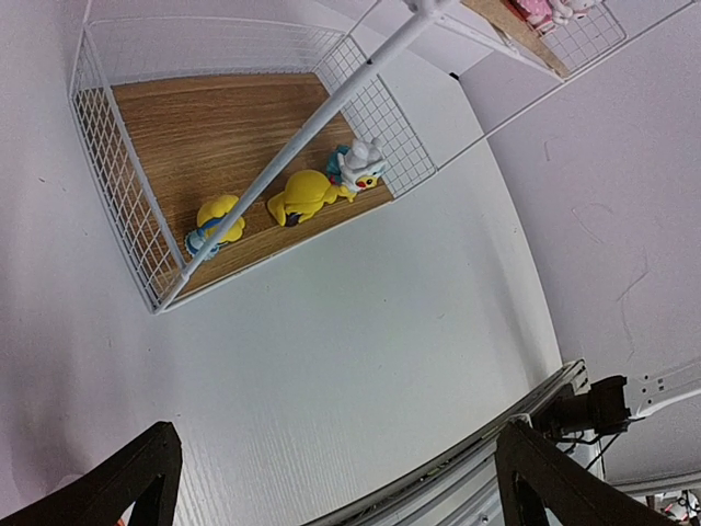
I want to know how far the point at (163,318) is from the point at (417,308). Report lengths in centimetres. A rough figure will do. It's about 27 cm.
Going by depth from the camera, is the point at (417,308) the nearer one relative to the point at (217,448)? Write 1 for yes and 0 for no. 0
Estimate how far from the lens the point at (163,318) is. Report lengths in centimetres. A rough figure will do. Estimated at 23 cm.
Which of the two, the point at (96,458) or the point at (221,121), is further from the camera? I think the point at (221,121).
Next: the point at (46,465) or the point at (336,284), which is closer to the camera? The point at (46,465), by the look of it.
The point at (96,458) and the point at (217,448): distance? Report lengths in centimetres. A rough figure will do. My estimate is 8 cm.
